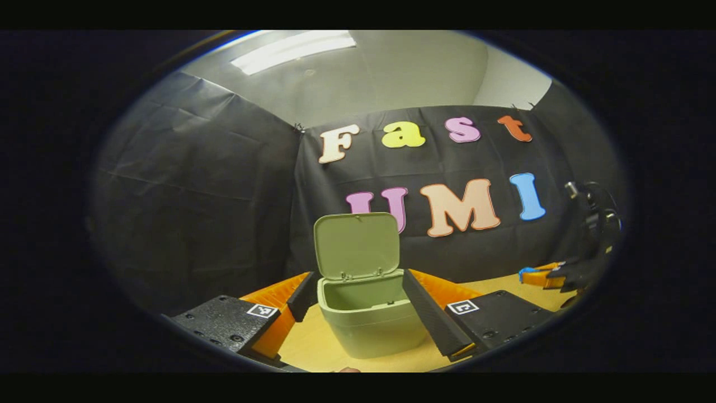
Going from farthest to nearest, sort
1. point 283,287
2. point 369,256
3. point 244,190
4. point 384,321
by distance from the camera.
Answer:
point 244,190 → point 369,256 → point 384,321 → point 283,287

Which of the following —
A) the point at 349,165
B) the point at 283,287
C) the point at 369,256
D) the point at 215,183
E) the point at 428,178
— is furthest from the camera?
the point at 349,165

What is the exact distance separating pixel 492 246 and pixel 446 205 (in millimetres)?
343

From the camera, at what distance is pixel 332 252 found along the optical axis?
0.383 metres

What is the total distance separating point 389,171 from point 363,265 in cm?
61.1

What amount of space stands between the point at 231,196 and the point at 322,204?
50.3 centimetres

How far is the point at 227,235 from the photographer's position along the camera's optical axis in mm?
556

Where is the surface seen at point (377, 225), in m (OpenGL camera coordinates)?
(0.045, -0.058, -0.404)

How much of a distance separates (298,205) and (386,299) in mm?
792

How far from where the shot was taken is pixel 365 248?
1.308 feet

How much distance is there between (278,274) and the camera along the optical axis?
792 mm

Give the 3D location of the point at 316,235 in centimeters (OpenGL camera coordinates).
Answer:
(-9.2, -8.0, -37.6)

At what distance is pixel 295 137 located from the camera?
111.3 cm

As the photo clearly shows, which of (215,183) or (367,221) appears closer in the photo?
(367,221)

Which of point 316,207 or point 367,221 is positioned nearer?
point 367,221

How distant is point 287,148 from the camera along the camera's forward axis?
1016mm

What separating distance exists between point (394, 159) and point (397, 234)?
23.37 inches

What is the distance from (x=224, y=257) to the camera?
52.1cm

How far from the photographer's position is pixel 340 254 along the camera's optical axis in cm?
38.7

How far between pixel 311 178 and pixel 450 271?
3.151 ft

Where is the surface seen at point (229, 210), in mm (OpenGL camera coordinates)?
(-528, -30, -585)

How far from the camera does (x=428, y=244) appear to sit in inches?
29.11

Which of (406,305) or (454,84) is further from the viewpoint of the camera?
(454,84)
